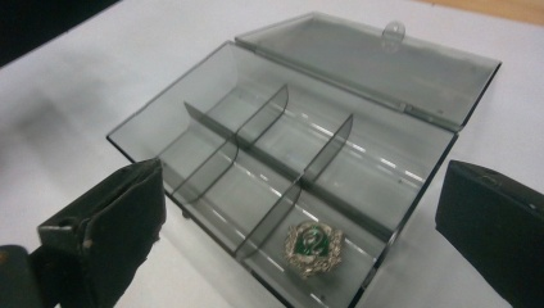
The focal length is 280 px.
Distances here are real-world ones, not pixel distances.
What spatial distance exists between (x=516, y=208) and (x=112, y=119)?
296 millimetres

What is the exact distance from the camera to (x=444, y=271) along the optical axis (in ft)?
0.49

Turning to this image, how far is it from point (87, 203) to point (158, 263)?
13.6 centimetres

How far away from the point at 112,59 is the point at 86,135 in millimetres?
120

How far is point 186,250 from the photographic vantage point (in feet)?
0.59

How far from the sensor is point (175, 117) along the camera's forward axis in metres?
0.23

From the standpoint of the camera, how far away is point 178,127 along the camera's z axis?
0.777 feet

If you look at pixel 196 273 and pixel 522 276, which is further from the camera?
pixel 196 273

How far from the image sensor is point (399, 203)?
175 millimetres

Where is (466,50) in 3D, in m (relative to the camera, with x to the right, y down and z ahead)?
(0.170, -0.090, 0.242)

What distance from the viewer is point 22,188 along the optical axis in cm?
23.6

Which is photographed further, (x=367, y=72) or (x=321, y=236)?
(x=367, y=72)

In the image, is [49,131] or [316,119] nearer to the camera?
[316,119]

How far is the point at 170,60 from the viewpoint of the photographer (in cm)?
30.8

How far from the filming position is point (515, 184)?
2.76 inches

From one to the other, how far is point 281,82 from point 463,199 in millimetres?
170

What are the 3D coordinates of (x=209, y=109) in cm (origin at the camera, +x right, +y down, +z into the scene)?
(-5.6, -4.0, 25.3)
